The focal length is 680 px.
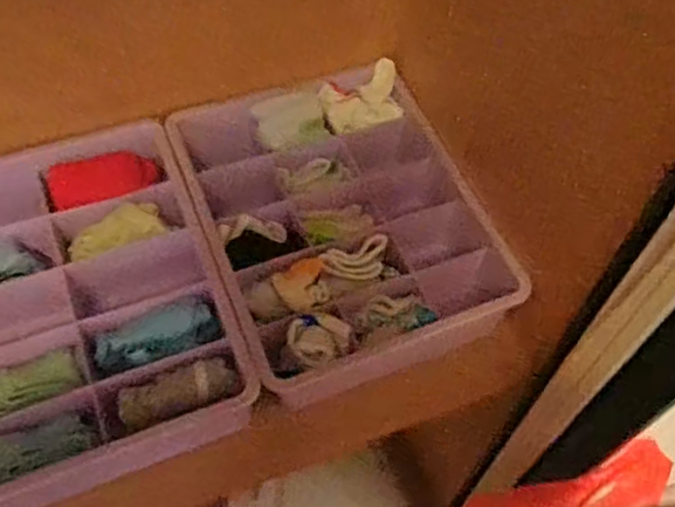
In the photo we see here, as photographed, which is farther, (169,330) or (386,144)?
(386,144)

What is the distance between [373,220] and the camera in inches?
24.54

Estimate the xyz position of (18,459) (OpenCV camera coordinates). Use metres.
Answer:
(-0.242, 0.157, 0.517)

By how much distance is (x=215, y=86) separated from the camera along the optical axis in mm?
835

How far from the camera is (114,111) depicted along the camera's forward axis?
78.9 centimetres

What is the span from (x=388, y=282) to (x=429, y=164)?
0.450ft

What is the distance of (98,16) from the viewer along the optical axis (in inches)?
28.60

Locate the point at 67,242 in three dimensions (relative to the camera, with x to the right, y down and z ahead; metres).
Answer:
(-0.239, -0.008, 0.615)

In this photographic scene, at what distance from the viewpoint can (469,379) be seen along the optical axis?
628 mm

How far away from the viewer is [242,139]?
658 mm

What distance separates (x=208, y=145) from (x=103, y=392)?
247 mm

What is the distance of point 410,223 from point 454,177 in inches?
2.63

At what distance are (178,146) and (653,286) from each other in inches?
16.86

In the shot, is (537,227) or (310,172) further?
(310,172)

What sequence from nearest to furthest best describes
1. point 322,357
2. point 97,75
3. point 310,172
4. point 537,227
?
point 322,357, point 537,227, point 310,172, point 97,75

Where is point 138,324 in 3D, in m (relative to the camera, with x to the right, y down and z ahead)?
(-0.165, 0.060, 0.569)

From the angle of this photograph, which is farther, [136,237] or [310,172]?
[310,172]

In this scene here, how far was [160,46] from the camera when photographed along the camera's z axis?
2.569 feet

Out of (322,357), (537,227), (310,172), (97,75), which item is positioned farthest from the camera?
(97,75)

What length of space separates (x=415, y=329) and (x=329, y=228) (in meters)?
0.123

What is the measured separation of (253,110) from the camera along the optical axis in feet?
2.211

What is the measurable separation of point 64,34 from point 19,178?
0.171 meters

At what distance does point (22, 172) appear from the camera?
25.12 inches
